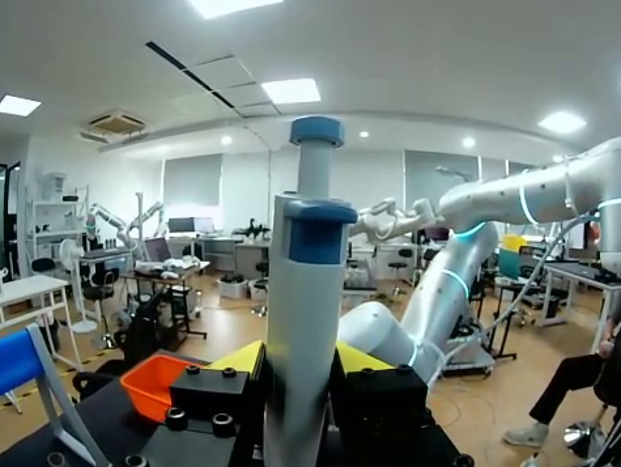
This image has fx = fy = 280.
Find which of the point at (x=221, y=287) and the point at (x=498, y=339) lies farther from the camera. the point at (x=221, y=287)
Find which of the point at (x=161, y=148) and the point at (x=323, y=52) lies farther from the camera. the point at (x=161, y=148)
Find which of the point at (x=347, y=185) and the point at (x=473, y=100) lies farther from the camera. the point at (x=347, y=185)
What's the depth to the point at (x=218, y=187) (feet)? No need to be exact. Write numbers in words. eighteen feet
